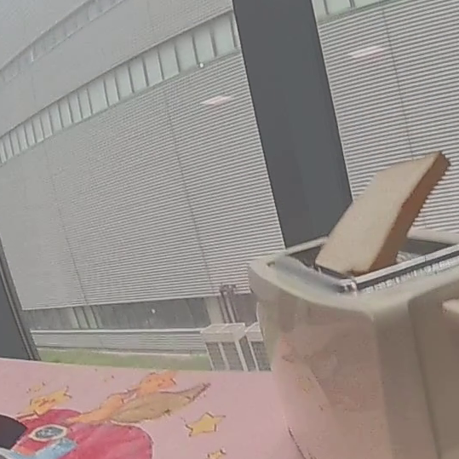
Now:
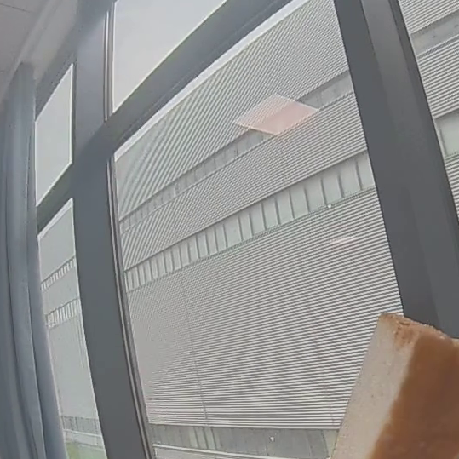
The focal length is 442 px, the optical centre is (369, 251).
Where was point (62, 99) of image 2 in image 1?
out of view
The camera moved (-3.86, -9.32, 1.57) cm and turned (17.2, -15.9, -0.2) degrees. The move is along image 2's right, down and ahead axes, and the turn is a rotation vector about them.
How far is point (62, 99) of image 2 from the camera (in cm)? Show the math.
Match in image 1: out of view, so can't triangulate
Depth by eye ~ 200.1 cm
